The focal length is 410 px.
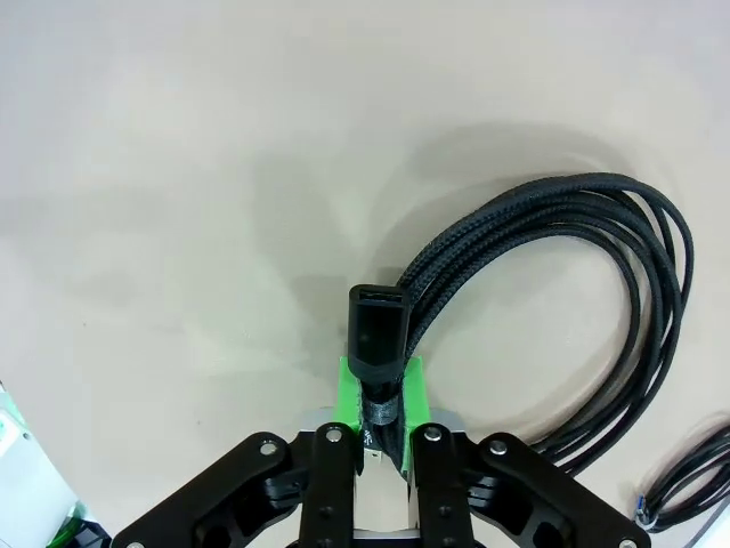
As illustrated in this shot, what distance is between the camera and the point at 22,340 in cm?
14.7

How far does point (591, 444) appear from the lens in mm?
181

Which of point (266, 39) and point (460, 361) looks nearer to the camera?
point (266, 39)

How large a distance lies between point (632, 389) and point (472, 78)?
15.8cm

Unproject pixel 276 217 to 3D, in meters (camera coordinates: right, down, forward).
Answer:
(-0.029, -0.022, 0.132)

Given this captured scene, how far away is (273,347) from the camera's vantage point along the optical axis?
0.503 feet

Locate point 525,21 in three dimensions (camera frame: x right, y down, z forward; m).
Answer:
(0.051, -0.084, 0.106)

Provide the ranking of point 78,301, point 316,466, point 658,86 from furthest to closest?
point 78,301 → point 658,86 → point 316,466

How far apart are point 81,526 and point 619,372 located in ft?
2.17

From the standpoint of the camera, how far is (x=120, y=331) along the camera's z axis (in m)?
0.15

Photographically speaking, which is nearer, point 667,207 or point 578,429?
point 667,207

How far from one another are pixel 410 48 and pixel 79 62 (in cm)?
11.2

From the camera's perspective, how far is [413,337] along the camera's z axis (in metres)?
0.14

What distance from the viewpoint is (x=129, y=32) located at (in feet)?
0.33

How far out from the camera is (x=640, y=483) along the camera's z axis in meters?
0.23

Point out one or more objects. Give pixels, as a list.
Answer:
- coiled black cable (593, 296)

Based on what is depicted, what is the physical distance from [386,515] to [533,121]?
208 millimetres

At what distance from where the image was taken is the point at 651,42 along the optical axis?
0.11m
